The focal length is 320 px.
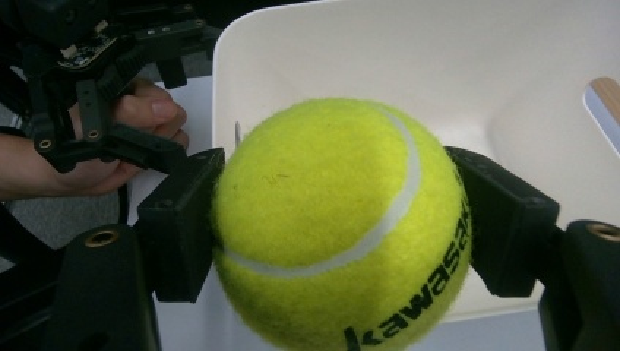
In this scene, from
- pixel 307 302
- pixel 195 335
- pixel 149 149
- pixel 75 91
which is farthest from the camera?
pixel 195 335

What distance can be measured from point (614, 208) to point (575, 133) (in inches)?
2.34

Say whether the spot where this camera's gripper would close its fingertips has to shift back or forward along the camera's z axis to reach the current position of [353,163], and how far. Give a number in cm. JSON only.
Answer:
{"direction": "back", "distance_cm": 4.2}

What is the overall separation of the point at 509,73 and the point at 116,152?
0.297 metres

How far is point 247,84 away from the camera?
214mm

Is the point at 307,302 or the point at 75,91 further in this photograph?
the point at 75,91

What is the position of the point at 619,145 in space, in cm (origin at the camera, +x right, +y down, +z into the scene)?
(21.2, -2.1, 21.5)

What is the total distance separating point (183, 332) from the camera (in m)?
0.244

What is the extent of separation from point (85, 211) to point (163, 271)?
46.37 inches

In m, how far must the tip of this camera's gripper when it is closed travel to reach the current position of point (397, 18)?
0.159

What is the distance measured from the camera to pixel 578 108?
236 millimetres

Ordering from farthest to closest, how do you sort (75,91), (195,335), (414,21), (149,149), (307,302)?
(195,335) > (414,21) > (75,91) > (149,149) > (307,302)

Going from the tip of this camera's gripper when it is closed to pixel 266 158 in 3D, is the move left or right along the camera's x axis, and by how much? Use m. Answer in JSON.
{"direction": "left", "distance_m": 0.019}

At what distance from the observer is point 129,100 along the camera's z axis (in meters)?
0.215

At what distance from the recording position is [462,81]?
270 millimetres

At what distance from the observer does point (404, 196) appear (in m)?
0.067

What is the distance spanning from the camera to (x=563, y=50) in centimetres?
23.5

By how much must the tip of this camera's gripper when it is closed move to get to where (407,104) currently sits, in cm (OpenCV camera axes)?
(8.0, -7.3, 17.5)

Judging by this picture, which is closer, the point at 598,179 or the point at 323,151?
the point at 323,151

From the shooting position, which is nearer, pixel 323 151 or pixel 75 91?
pixel 323 151

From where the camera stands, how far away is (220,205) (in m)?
0.081

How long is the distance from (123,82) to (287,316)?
0.682 ft

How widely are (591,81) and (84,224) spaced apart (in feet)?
4.015

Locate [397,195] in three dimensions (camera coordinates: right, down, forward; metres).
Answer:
(0.019, 0.004, 0.067)

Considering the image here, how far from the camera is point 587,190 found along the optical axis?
23.3 centimetres

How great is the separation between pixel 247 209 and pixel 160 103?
0.647ft

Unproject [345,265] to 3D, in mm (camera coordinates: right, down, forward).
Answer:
(8, 18, 65)
